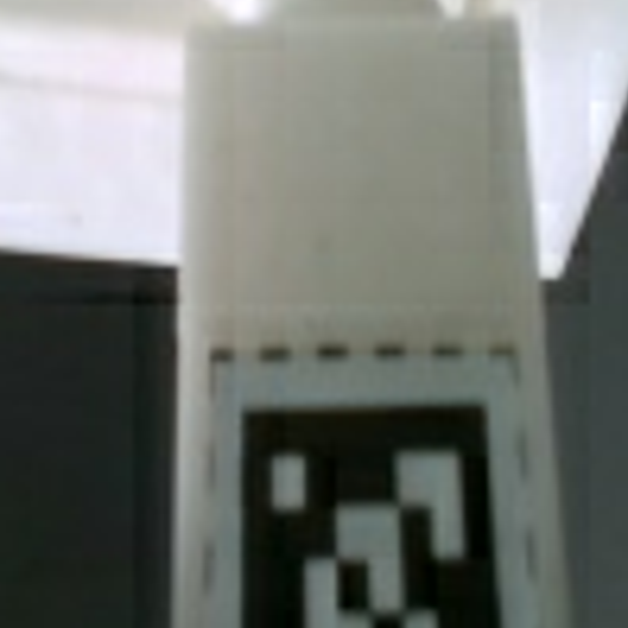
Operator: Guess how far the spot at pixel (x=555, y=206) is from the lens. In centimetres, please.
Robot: Roughly 15.0 cm.
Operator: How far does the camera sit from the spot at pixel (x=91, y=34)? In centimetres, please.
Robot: Roughly 12.9 cm.
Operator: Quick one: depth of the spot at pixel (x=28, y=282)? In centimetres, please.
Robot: Roughly 19.7 cm.
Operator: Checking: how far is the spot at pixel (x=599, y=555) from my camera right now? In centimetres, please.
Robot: Roughly 26.1 cm.
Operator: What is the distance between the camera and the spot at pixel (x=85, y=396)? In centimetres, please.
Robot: Roughly 21.5 cm.
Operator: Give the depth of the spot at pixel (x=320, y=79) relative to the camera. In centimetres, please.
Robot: Roughly 8.3 cm.
